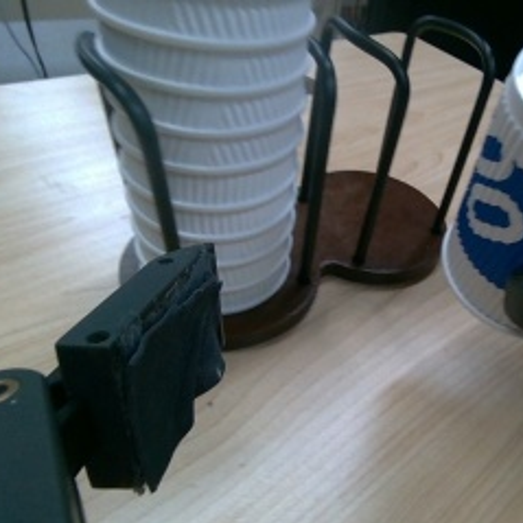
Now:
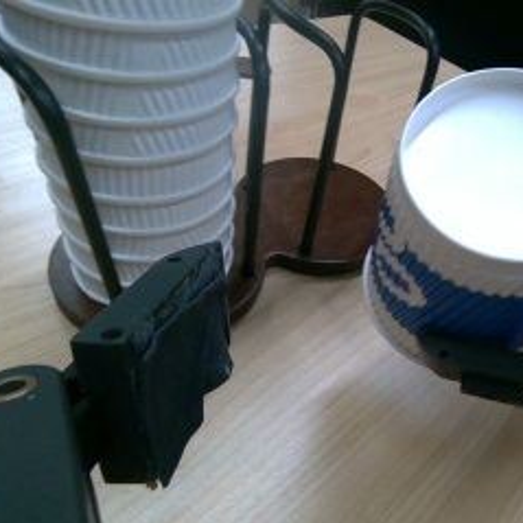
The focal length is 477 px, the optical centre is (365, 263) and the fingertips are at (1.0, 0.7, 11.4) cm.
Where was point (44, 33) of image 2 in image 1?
[141, 53]
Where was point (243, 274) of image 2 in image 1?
[300, 282]
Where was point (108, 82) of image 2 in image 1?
[194, 96]
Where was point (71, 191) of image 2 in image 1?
[153, 198]
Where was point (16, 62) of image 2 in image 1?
[115, 79]
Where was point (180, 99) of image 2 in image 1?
[257, 112]
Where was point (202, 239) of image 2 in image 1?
[266, 247]
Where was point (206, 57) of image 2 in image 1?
[282, 73]
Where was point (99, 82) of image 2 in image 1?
[186, 96]
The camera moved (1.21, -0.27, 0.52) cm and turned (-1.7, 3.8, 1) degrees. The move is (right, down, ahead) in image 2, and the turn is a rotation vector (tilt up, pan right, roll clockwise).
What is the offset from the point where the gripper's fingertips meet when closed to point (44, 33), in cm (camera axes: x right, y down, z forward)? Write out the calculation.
Match in image 1: (141, 53)
Lens distortion: small
With the camera's turn undone = (141, 53) rotated by (1.7, -3.8, -1) degrees = (94, 33)
Parallax in x = 94 - 44 = 50 px
Pixels from centre = 94 - 365 = -271 px
Depth = (focal length * move right - pixels from centre * move ahead) / parallax = (477 * 1.21 - (-271) * 0.52) / 50 = (577.17 - (-140.92)) / 50 = 718.09 / 50 = 14.4 cm
Right of the camera = (x - centre x) * depth / focal length = (44 - 365) * 14.4 / 477 = -9.7 cm
Down from the camera = (y - centre y) * depth / focal length = (33 - 263) * 14.4 / 477 = -6.9 cm
Offset = (right, down, depth) - fingertips = (-9.7, -6.9, 14.4) - (1.0, 0.7, 11.4) = (-10.7, -7.6, 3.0) cm
Between the fingers? no
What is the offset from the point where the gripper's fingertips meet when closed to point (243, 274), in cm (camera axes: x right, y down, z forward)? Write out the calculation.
Match in image 1: (300, 282)
Lens distortion: small
With the camera's turn undone = (300, 282) rotated by (1.7, -3.8, -1) degrees = (268, 269)
Parallax in x = 268 - 243 = 25 px
Pixels from centre = 268 - 365 = -97 px
Depth = (focal length * move right - pixels from centre * move ahead) / parallax = (477 * 1.21 - (-97) * 0.52) / 25 = (577.17 - (-50.44)) / 25 = 627.61 / 25 = 25.1 cm
Right of the camera = (x - centre x) * depth / focal length = (243 - 365) * 25.1 / 477 = -6.4 cm
Down from the camera = (y - centre y) * depth / focal length = (274 - 263) * 25.1 / 477 = 0.6 cm
Offset = (right, down, depth) - fingertips = (-6.4, 0.6, 25.1) - (1.0, 0.7, 11.4) = (-7.4, -0.1, 13.7) cm
Between the fingers? no
